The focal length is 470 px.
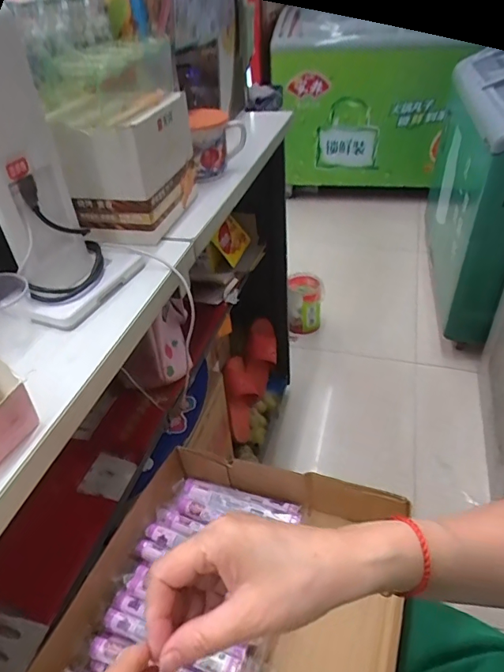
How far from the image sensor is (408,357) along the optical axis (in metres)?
2.165

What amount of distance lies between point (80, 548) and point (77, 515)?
0.044 m

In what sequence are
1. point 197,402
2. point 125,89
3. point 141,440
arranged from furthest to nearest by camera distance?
point 197,402 > point 141,440 > point 125,89

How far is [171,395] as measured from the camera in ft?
2.808

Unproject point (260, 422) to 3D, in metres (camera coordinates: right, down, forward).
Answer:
(0.025, 0.262, 1.427)

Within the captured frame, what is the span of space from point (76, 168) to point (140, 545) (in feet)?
1.385

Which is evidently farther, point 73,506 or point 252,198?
point 252,198

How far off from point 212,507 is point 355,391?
45.67 inches

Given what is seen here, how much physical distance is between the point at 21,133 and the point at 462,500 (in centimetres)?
133.4

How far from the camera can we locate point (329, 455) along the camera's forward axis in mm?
1574

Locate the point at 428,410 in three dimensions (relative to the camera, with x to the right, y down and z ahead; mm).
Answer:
(588, 248, 1565)

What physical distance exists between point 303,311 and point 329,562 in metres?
1.803

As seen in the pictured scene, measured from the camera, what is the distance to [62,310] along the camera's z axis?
17.66 inches

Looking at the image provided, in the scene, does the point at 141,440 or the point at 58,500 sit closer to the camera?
the point at 58,500

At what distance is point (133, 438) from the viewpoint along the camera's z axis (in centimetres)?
78.2

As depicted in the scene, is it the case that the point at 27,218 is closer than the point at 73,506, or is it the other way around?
the point at 27,218

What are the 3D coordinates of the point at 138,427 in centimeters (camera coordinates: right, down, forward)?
(-19.2, 15.5, 79.7)

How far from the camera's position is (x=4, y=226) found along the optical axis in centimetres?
43.3

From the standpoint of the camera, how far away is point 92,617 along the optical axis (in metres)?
0.456

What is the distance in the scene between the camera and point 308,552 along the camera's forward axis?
261 mm

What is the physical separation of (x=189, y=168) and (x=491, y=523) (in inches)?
21.80

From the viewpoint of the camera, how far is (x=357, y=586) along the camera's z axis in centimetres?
26.3

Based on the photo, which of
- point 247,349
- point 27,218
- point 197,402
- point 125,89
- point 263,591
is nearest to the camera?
point 263,591
